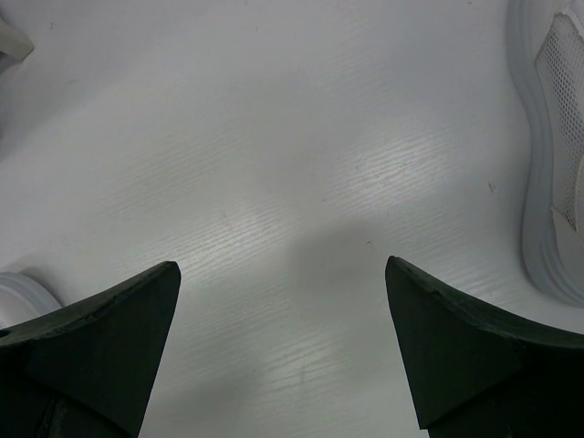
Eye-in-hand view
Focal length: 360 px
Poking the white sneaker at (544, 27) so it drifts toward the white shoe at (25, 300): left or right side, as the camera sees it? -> right
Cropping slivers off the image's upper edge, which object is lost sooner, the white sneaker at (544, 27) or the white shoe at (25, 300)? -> the white sneaker
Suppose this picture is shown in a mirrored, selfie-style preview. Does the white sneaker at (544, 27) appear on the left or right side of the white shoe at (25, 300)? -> left
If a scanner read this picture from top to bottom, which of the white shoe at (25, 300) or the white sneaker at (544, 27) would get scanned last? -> the white shoe
